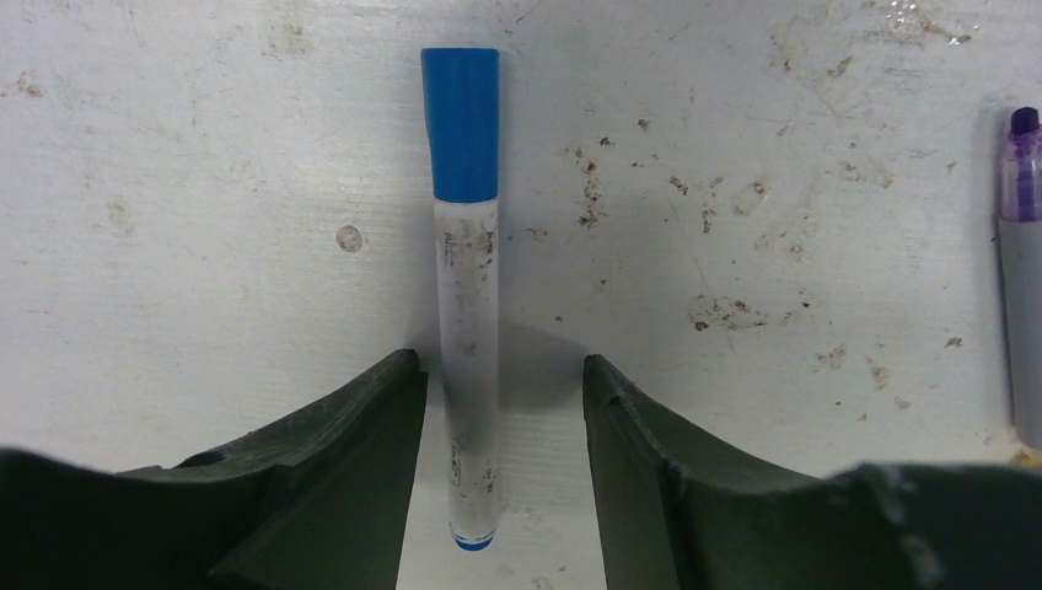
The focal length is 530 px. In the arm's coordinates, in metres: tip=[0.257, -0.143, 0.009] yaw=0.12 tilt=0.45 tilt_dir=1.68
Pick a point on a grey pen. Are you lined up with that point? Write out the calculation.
Grey pen: pixel (1021, 353)
Where the gripper would land: (499, 361)
Error right in the image ≈ 0.142 m
Error up in the image ≈ 0.006 m
Image right, in the arm's axes = (cos(yaw), sin(yaw)) = (cos(0.12), sin(0.12)) = (0.993, 0.120)
Image up, in the arm's axes = (-sin(yaw), cos(yaw)) = (-0.120, 0.993)
Move = error right * image right + error up * image up = 0.142 * (0.993, 0.120) + 0.006 * (-0.120, 0.993) = (0.140, 0.023) m
Goal = tip + move = (0.257, -0.143) + (0.140, 0.023) = (0.397, -0.120) m
Length of the move = sqrt(0.140^2 + 0.023^2) = 0.142 m
Lined up (within 0.02 m)? 0.142 >= 0.02, so no
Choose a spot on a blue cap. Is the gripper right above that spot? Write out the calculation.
Blue cap: pixel (461, 70)
Where the gripper would land: (499, 361)
Error right in the image ≈ -0.006 m
Error up in the image ≈ 0.076 m
Image right, in the arm's axes = (cos(yaw), sin(yaw)) = (cos(0.12), sin(0.12)) = (0.993, 0.120)
Image up, in the arm's axes = (-sin(yaw), cos(yaw)) = (-0.120, 0.993)
Move = error right * image right + error up * image up = -0.006 * (0.993, 0.120) + 0.076 * (-0.120, 0.993) = (-0.015, 0.075) m
Goal = tip + move = (0.257, -0.143) + (-0.015, 0.075) = (0.242, -0.068) m
Length of the move = sqrt((-0.015)^2 + 0.075^2) = 0.076 m
Lined up (within 0.02 m)? 0.076 >= 0.02, so no
